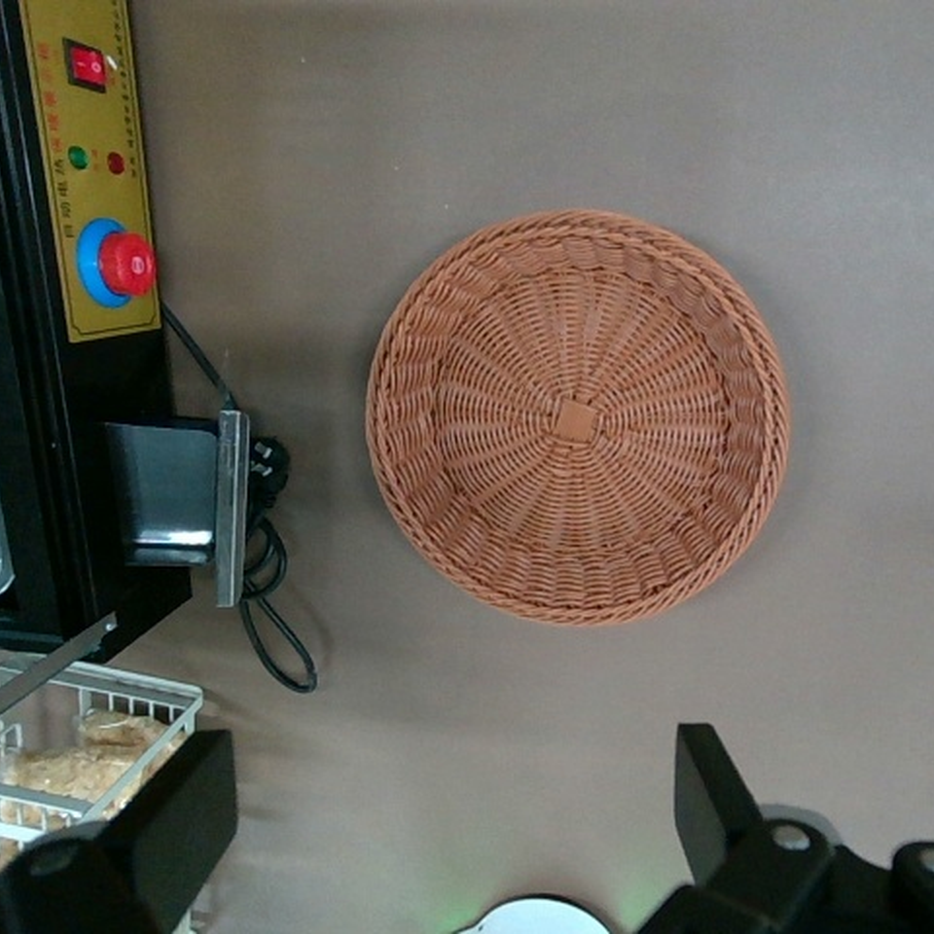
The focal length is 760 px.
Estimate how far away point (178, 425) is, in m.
0.545
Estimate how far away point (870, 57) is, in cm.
48.3
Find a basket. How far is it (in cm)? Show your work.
Location: (580, 407)
Edges: (368, 417), (789, 417)
Span in the image = 789 − 368 = 421 px
True span ≈ 28.9 cm
Distance = focal length × true span ÷ span in the image = 760 × 28.9 ÷ 421 = 52.2 cm
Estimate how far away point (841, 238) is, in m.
0.517
